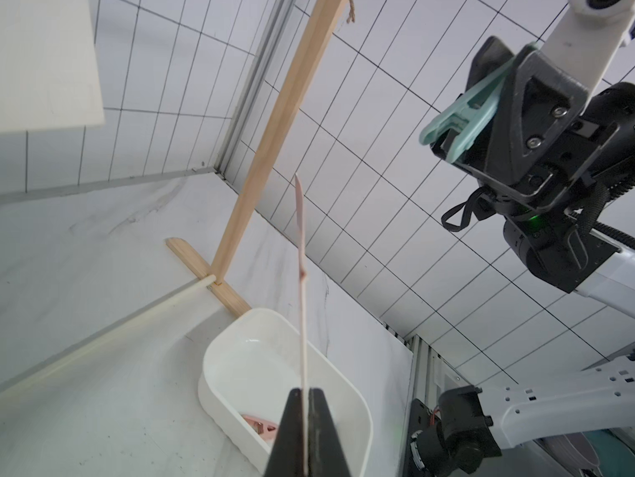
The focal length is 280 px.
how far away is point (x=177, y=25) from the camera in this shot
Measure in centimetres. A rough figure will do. Close to 47 centimetres.
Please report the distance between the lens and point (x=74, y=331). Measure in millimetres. About 324 millimetres.
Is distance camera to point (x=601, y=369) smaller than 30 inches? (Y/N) Y.
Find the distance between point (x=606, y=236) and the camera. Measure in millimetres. Roughly 294 millimetres.
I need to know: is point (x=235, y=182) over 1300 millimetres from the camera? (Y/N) N.
